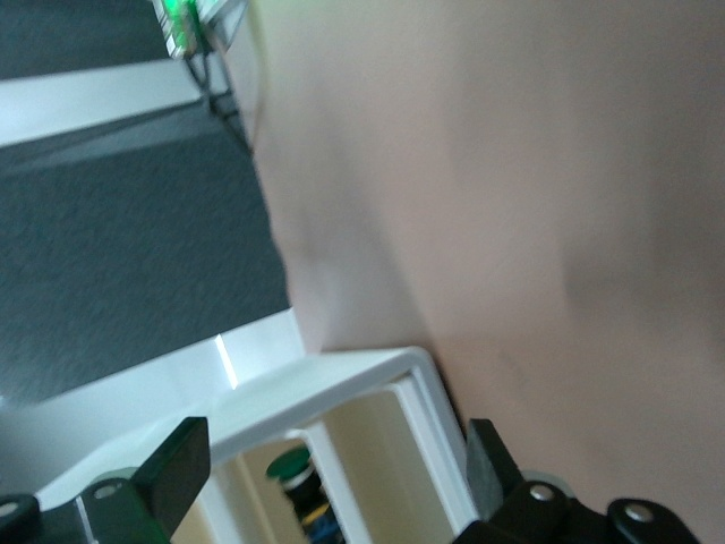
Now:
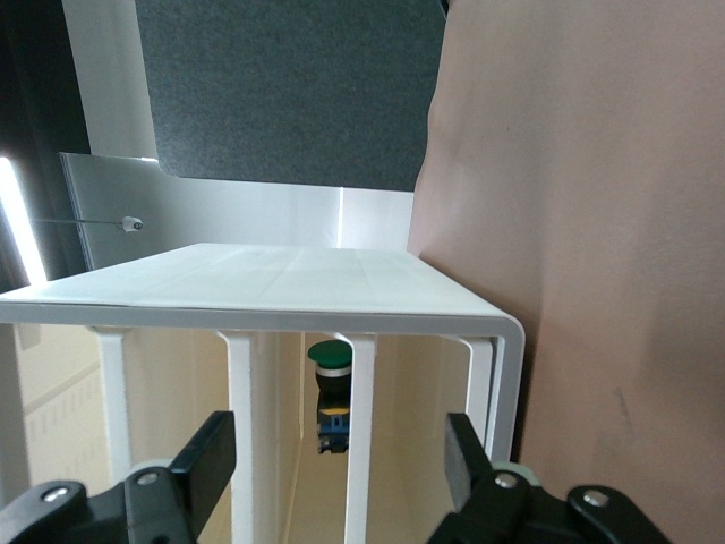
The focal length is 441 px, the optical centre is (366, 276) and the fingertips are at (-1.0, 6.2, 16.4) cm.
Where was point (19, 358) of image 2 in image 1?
out of view
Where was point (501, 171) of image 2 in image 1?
[352, 251]
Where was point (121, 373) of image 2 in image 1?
out of view
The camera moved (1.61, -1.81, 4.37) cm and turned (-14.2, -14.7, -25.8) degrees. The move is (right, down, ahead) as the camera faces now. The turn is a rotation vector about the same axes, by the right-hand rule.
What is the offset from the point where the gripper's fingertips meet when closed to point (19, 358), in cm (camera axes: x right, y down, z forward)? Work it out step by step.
Match in image 1: out of view, so can't triangulate
Depth by eye ≈ 24.3 cm
Right of the camera ≈ -19.3 cm
Down from the camera ≈ 4.6 cm
Offset = (right, down, depth) - fingertips = (-19.3, 4.6, 24.3) - (-1.0, 6.2, 16.4) = (-18.3, -1.6, 7.9) cm
Would closing now pinch that exact spot? no
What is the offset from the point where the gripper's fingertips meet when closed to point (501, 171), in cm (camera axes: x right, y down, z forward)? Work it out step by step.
Match in image 1: (352, 251)
Lens distortion: small, but the shift is too small to rely on once the turn is undone
Depth by eye ≈ 30.8 cm
Right of the camera = (x - centre x) × depth / focal length = (501 - 366) × 30.8 / 441 = 9.4 cm
Down from the camera = (y - centre y) × depth / focal length = (171 - 276) × 30.8 / 441 = -7.3 cm
Offset = (right, down, depth) - fingertips = (9.4, -7.3, 30.8) - (-1.0, 6.2, 16.4) = (10.4, -13.5, 14.4) cm
Would closing now pinch that exact spot? no
